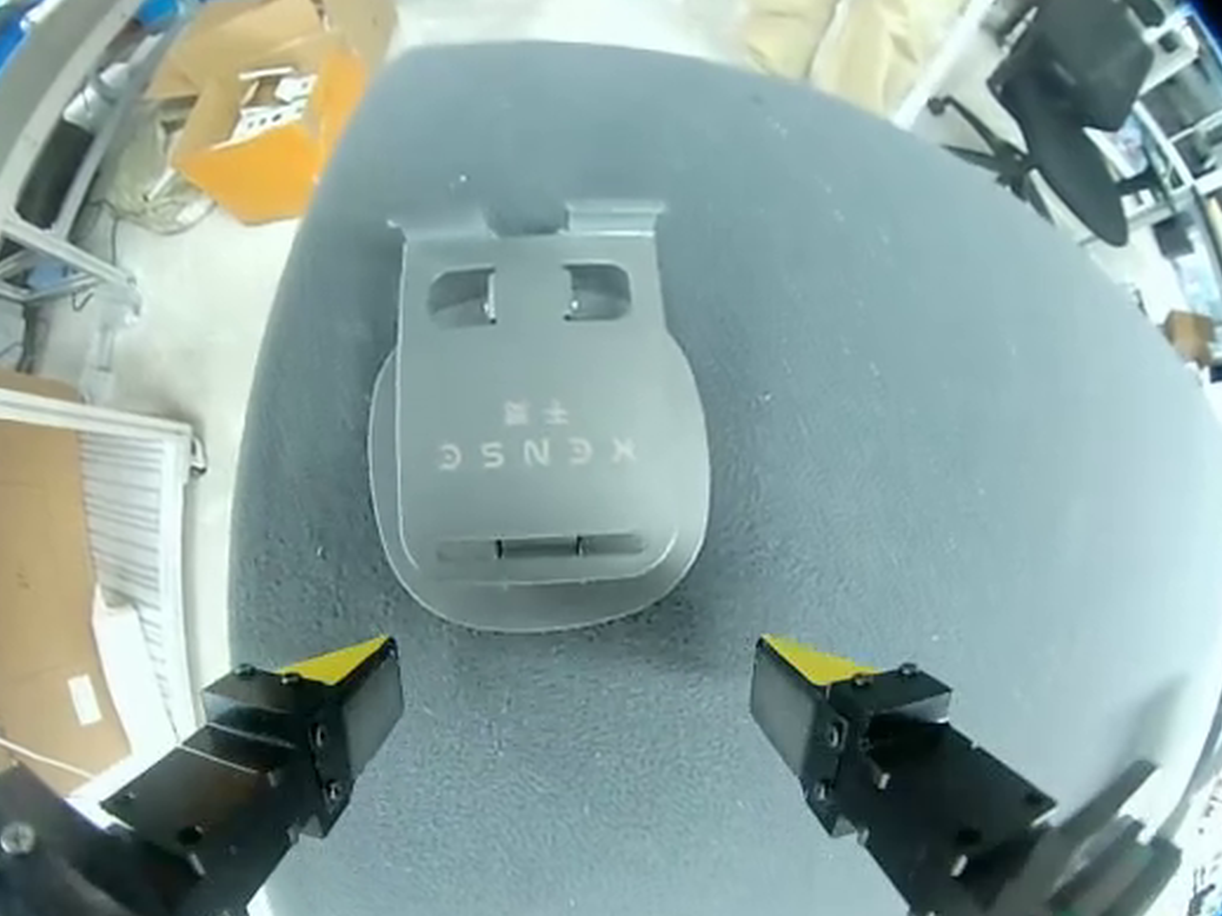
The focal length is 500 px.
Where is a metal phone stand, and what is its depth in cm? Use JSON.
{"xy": [538, 472], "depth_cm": 10.2}
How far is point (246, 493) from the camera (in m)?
0.12
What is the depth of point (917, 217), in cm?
13.2
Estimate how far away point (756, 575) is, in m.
0.12
